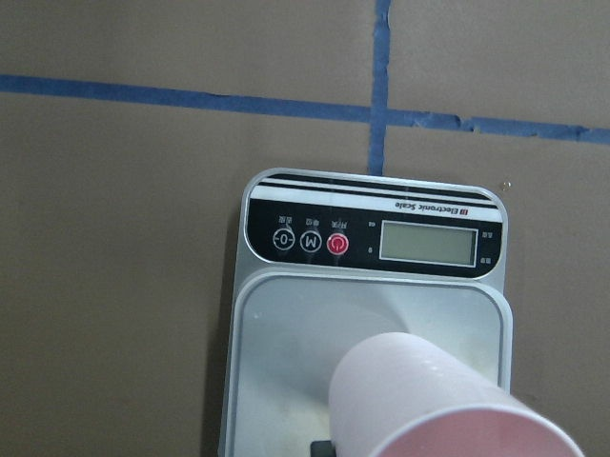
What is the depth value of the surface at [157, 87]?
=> Around 25.4 cm
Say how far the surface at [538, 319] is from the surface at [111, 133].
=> Around 27.5 cm
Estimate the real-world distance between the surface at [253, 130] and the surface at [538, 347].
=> Around 21.6 cm
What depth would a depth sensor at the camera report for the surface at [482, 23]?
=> Around 27.2 cm
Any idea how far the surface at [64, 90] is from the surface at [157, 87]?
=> Around 5.2 cm
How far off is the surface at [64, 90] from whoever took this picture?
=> Around 25.0 cm
